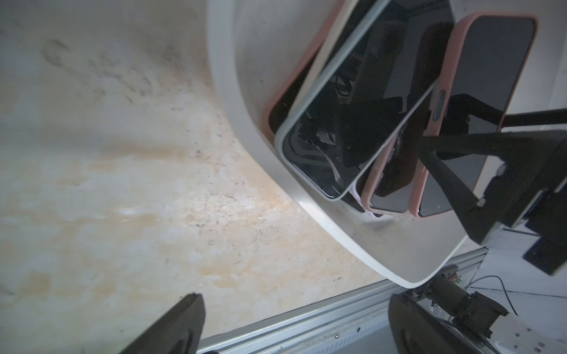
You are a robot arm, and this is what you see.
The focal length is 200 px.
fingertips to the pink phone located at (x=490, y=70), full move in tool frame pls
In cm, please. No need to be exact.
The fingertips need to go 14cm to the right, 9cm up and 10cm forward.
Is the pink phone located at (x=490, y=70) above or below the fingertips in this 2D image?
The pink phone located at (x=490, y=70) appears above the fingertips in the 2D image.
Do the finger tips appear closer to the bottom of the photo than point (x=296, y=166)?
Yes.
